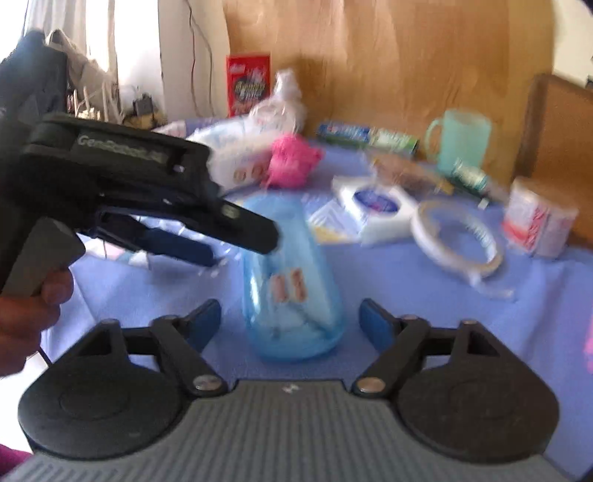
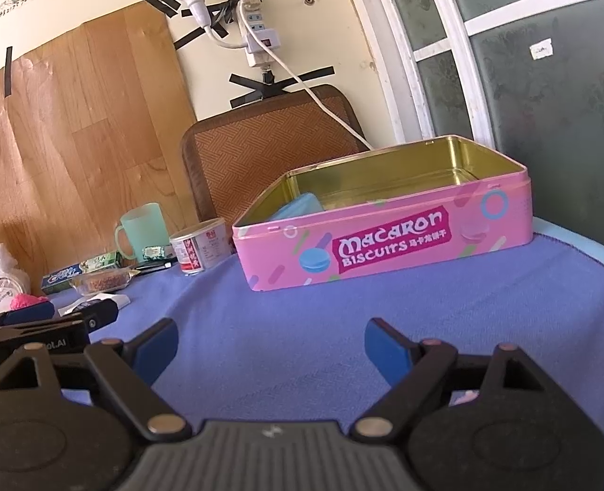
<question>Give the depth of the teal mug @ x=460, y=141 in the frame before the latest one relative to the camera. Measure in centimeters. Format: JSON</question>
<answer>{"value_cm": 35.2}</answer>
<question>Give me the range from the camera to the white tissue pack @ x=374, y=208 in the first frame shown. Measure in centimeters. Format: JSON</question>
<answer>{"value_cm": 26.2}</answer>
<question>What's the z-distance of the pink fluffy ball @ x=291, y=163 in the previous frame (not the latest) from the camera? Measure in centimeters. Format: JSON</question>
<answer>{"value_cm": 30.8}</answer>
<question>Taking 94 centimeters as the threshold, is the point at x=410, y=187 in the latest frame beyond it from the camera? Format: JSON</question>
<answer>{"value": false}</answer>
